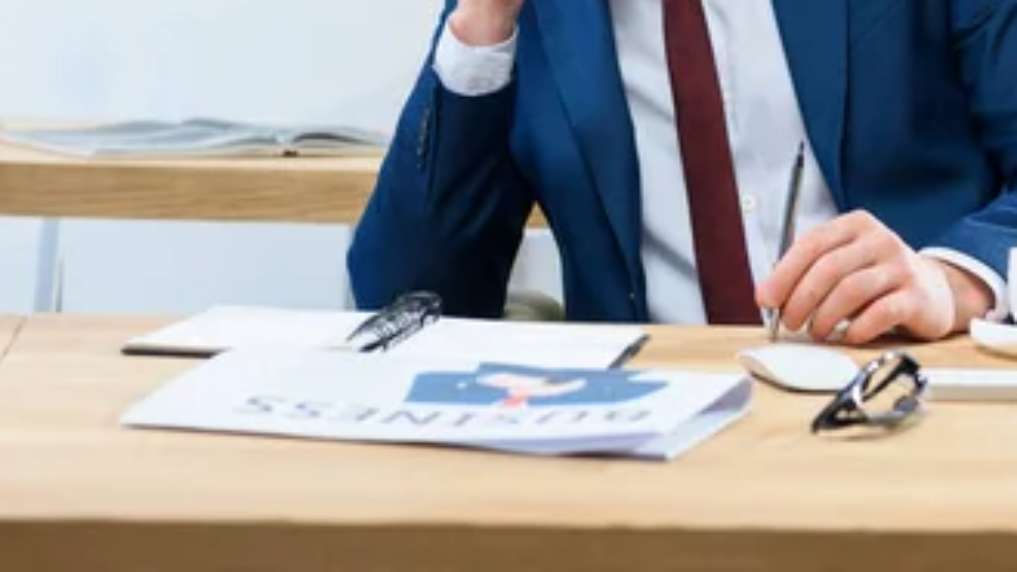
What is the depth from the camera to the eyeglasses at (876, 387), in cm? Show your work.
Opposite edges: (815, 433), (899, 350)
Actual span across the view ≈ 7.7 cm
Span in pixels = sqrt((899 - 815)^2 + (433 - 350)^2) = 118 px
Focal length ≈ 4360 px
Depth = focal length * actual span / span in pixels = 4360 * 7.7 / 118 = 284.5 cm
